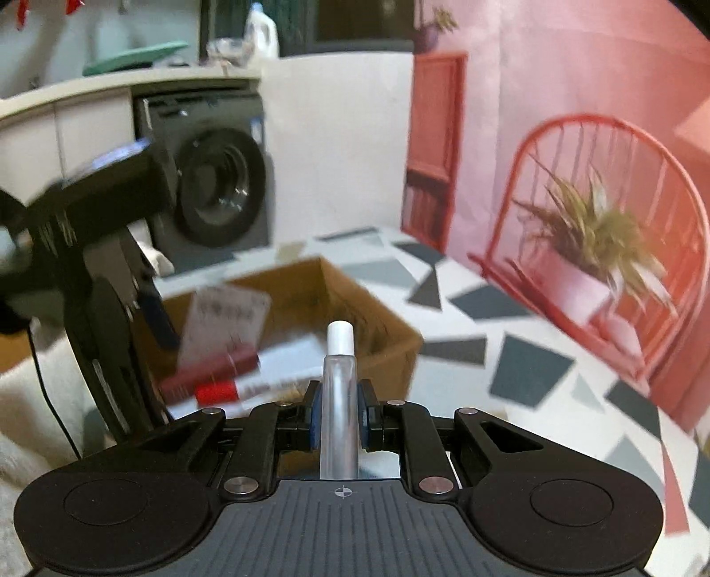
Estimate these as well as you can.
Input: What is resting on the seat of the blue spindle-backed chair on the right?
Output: The chair is red; it holds a potted plant.
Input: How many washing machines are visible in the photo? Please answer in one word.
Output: One
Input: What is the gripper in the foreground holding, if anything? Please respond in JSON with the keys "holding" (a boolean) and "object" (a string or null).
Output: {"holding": true, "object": "slim clear bottle with a white cap"}
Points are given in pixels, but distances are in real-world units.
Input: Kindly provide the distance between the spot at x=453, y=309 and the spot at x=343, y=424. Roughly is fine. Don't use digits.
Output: fifteen inches
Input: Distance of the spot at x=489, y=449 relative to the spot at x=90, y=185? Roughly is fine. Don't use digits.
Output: seven inches
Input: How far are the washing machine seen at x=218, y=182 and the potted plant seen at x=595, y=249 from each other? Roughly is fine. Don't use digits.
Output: fifty-three inches
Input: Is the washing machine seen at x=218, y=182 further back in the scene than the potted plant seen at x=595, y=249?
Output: yes
